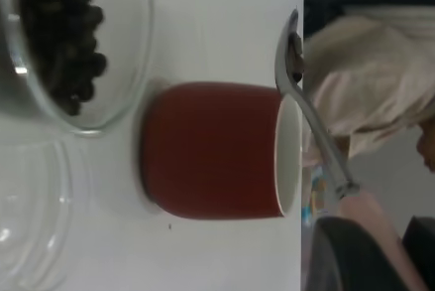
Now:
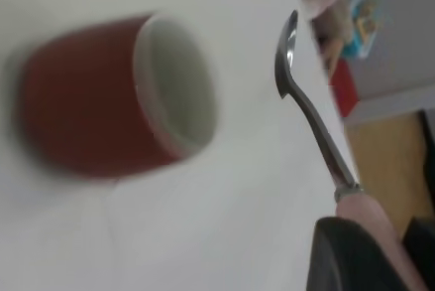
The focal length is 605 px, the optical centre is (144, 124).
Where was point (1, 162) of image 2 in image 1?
[122, 163]
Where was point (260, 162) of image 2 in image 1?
[250, 268]
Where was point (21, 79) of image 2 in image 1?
[151, 106]
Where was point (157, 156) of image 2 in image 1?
[261, 203]
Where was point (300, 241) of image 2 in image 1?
out of view
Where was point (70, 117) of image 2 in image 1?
[198, 147]
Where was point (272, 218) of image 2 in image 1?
out of view
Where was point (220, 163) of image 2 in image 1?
[230, 252]
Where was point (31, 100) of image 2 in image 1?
[161, 124]
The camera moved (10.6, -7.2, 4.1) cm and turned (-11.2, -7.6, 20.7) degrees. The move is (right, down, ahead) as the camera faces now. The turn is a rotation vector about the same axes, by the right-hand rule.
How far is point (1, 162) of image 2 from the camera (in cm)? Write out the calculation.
Same point in image 1: (122, 163)
Lens distortion: small
Without the rotation = (122, 163) rotated by (11.2, 7.6, -20.7) degrees = (195, 37)
Shift in x = 195 - 1 = 194 px
Pixels from centre = 195 - 144 = 51 px
Depth = (focal length · move right - pixels from centre · move ahead) / shift = (605 · 10.6 - 51 · 4.1) / 194 = (6413 - 209.1) / 194 = 6203.9 / 194 = 32.0 cm
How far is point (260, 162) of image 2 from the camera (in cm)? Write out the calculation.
Same point in image 1: (250, 268)
Lens distortion: small
Without the rotation = (250, 268) rotated by (11.2, 7.6, -20.7) degrees = (355, 91)
Shift in x = 355 - 260 = 95 px
Pixels from centre = 355 - 144 = 211 px
Depth = (focal length · move right - pixels from centre · move ahead) / shift = (605 · 10.6 - 211 · 4.1) / 95 = (6413 - 865.1) / 95 = 5547.9 / 95 = 58.4 cm
